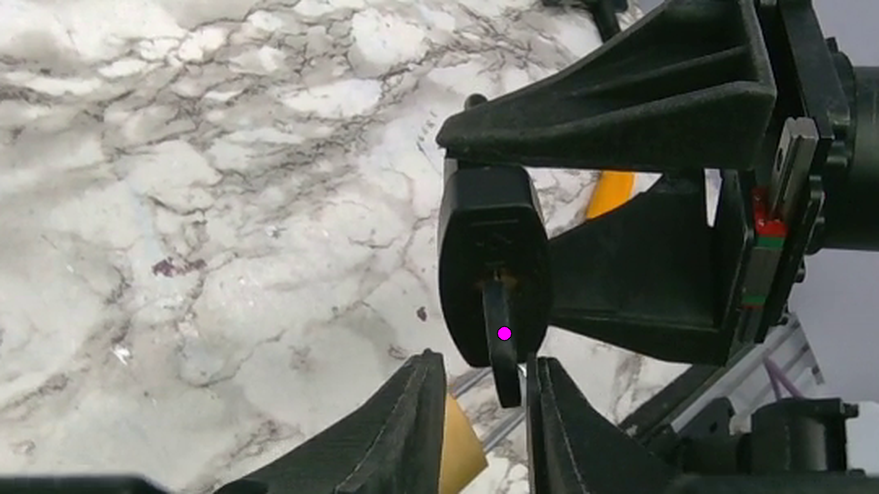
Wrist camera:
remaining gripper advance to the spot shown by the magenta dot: 8 mm
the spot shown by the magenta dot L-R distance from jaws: right 4 mm
